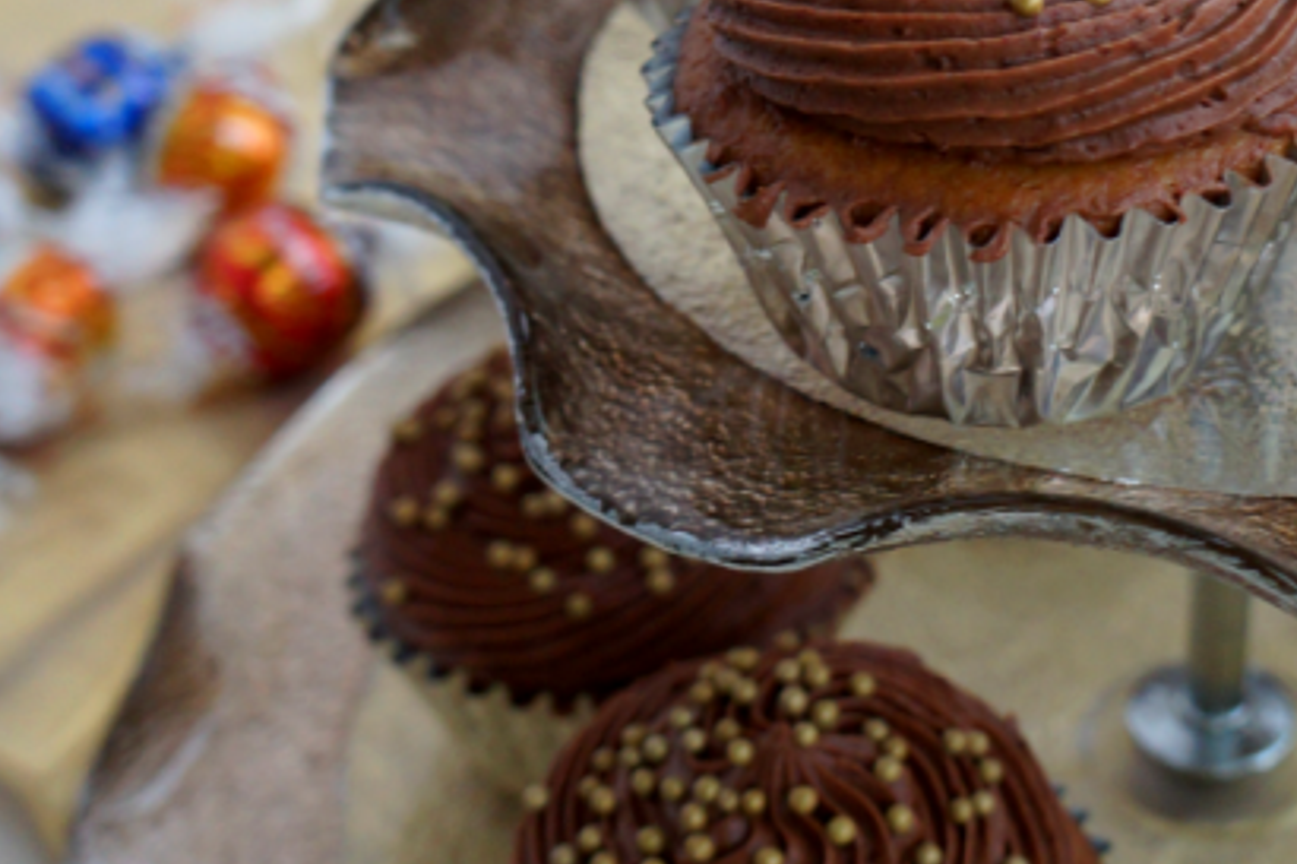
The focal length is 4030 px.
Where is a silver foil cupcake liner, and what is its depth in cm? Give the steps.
Location: (1004, 302)
Endpoints: (744, 273), (1251, 302)
Apparent size = √((1251 - 744)² + (302 - 273)²) = 508 px
Actual size ≈ 5.5 cm
Depth = focal length × actual size / apparent size = 4030 × 5.5 / 508 = 43.6 cm
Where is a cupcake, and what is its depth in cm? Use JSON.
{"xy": [1013, 68], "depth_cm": 42.0}
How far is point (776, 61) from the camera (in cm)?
42.9
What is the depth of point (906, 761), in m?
0.488
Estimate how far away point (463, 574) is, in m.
0.542
